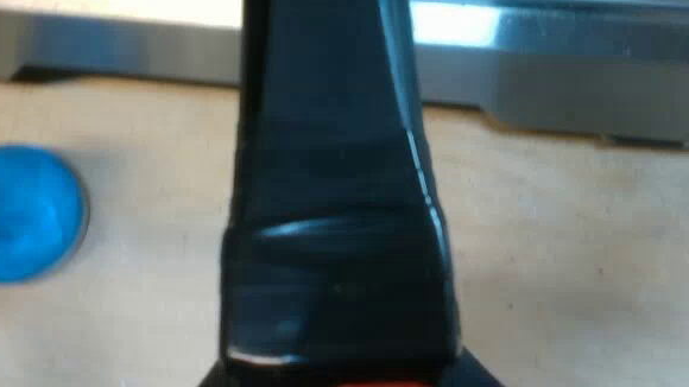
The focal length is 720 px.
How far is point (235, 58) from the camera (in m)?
0.228
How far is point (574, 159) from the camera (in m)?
0.252
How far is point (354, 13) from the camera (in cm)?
8.9
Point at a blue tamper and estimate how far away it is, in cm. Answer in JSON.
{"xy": [6, 214], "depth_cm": 22.2}
